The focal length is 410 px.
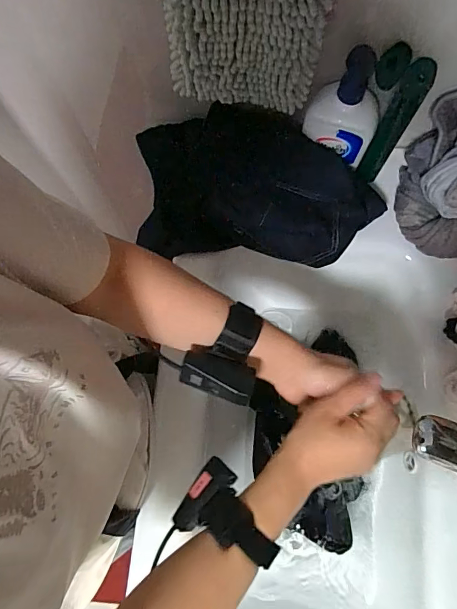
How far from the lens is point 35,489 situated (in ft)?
0.856

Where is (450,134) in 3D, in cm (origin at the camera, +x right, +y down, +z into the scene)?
(26.6, -20.4, 49.6)

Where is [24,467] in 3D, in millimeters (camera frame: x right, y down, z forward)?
(-126, 101, 256)

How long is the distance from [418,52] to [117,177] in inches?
21.91

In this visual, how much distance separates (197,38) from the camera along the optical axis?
0.402 meters

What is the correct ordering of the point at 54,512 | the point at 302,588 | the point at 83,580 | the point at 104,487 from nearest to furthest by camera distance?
the point at 54,512 < the point at 104,487 < the point at 83,580 < the point at 302,588

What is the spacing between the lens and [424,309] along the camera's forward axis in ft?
1.926

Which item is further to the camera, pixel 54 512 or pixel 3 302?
pixel 54 512

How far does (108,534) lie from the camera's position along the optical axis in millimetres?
431

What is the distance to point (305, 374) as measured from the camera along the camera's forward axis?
405 millimetres

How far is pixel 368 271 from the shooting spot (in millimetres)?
605

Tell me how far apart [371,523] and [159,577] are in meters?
0.376

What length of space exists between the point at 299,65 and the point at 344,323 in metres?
0.367

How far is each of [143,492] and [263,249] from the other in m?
0.347

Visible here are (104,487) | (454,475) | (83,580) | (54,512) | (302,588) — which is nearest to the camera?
(54,512)

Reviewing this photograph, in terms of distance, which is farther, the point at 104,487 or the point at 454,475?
the point at 454,475

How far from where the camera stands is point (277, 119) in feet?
1.777

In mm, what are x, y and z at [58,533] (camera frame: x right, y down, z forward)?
(-114, 154, 277)

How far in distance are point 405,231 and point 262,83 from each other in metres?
0.270

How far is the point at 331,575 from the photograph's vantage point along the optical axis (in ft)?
1.905

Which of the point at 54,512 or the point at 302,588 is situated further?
the point at 302,588

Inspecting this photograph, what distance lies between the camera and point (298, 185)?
57.0cm

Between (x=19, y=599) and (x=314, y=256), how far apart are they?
0.479 metres
